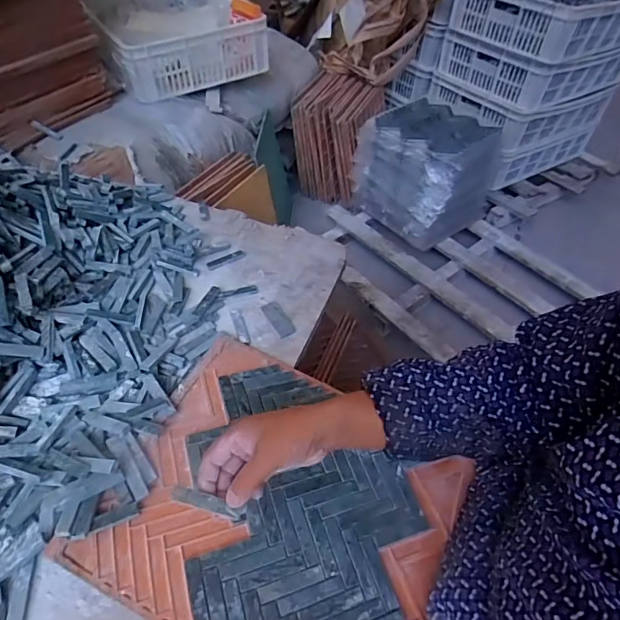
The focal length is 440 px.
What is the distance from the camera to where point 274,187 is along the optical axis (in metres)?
1.48

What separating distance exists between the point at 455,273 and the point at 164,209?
2.803 feet

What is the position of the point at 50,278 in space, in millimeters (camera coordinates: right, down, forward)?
(-338, -41, 578)

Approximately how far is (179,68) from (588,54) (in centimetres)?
114.2

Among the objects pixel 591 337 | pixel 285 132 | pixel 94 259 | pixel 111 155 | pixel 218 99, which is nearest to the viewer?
pixel 591 337

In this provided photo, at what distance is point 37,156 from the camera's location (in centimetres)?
93.1

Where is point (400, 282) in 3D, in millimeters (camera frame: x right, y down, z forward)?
(257, -78, 1258)

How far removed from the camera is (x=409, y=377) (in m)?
0.40

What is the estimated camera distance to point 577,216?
1591 mm

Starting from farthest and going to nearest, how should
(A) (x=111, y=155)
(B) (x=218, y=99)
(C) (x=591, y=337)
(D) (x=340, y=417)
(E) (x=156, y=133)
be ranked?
(B) (x=218, y=99), (E) (x=156, y=133), (A) (x=111, y=155), (D) (x=340, y=417), (C) (x=591, y=337)

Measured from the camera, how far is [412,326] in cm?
111.6

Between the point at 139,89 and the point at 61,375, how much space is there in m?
0.85

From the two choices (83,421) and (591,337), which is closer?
(591,337)

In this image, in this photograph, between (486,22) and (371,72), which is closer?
(486,22)

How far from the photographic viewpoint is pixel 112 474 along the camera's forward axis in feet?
1.42

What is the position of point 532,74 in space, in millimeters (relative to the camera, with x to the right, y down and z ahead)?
(636, -672, 1272)

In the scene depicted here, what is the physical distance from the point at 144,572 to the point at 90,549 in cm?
5.5

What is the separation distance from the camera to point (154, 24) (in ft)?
4.57

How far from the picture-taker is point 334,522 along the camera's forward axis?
0.45 m

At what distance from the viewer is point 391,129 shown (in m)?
1.23

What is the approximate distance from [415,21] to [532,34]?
44.7 centimetres

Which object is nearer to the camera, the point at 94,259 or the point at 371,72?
the point at 94,259

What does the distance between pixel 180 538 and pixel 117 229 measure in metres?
0.47
